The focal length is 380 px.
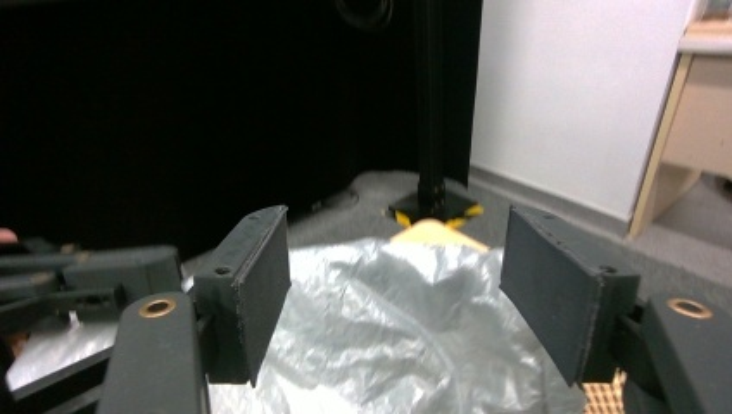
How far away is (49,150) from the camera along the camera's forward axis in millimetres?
968

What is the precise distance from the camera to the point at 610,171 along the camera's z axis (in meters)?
1.380

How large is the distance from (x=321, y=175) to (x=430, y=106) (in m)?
0.521

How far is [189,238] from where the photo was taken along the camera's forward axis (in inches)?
51.47

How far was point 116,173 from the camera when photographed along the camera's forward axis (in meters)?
1.085

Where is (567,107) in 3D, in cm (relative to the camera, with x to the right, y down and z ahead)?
(75.9, -37.2, 140.3)

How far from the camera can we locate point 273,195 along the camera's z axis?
4.779 ft

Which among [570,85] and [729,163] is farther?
[570,85]

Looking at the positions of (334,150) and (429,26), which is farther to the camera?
(334,150)

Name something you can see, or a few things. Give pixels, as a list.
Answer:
- bag (397, 354)

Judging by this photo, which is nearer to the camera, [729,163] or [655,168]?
[729,163]

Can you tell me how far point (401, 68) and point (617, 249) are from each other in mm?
1077

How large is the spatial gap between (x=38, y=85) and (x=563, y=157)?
5.575 feet

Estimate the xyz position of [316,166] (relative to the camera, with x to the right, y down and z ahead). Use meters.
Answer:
(-0.196, -0.163, 1.530)

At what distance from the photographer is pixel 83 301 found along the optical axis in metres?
0.139

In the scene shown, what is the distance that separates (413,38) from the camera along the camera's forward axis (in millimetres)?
1476

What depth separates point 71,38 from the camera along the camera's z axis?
0.903 metres

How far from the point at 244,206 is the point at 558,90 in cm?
125.1
